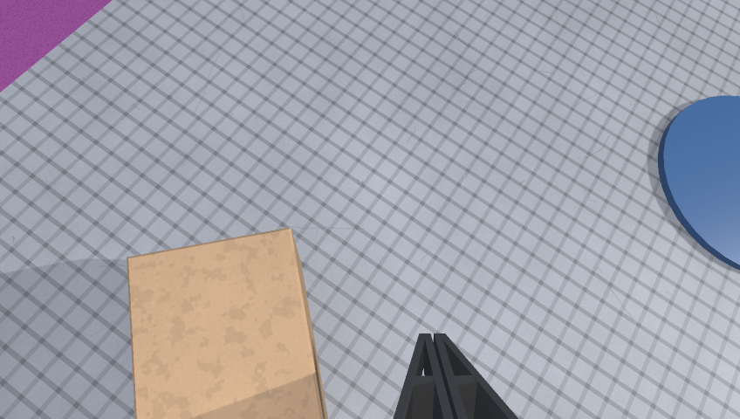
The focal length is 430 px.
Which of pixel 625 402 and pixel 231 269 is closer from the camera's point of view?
pixel 231 269

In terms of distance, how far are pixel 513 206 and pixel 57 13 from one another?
1.377 meters

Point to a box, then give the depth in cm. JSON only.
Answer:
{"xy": [223, 332], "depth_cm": 11.9}

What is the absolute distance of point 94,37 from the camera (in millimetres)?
208

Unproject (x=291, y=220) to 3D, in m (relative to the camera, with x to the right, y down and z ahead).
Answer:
(-0.034, 0.005, 0.188)

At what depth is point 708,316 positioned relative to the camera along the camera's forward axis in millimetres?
192

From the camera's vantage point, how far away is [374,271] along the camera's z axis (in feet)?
0.604

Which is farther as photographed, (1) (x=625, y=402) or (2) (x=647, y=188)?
(2) (x=647, y=188)

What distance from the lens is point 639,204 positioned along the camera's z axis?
206 mm

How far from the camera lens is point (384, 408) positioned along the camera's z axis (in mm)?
168

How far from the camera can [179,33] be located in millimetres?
213

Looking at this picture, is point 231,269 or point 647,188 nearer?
point 231,269

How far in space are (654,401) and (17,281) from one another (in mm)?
262

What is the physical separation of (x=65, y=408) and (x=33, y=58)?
1257 millimetres

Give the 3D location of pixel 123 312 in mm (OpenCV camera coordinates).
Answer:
(-97, 41, 170)

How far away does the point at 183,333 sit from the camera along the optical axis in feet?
0.388

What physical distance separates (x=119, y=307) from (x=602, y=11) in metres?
0.285

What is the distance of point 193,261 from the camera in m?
0.124
